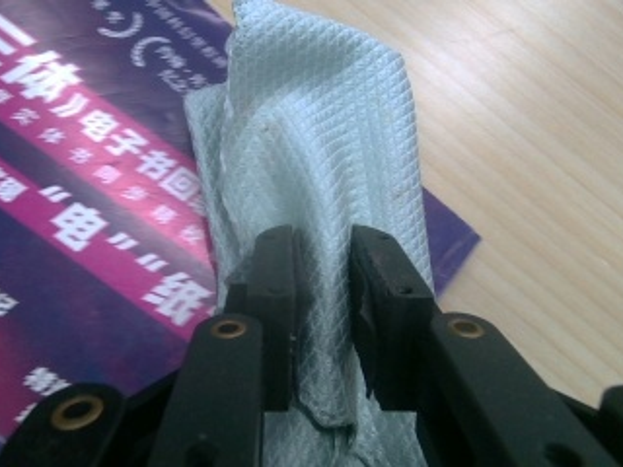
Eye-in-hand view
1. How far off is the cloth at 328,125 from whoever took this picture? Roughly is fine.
11 centimetres.
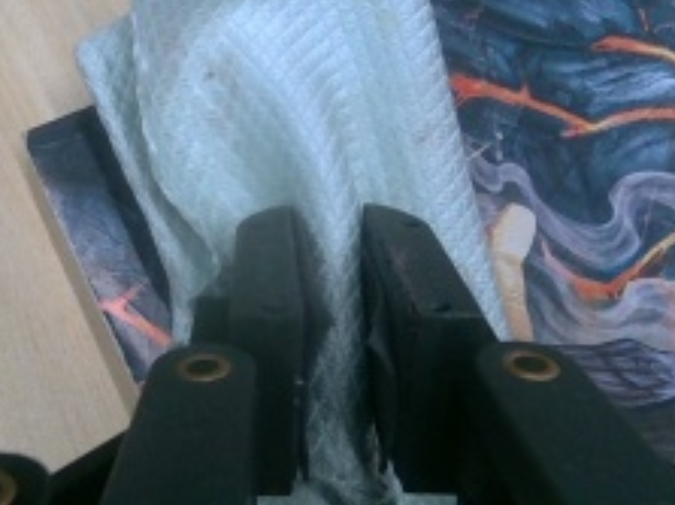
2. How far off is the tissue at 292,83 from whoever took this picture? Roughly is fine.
9 centimetres.
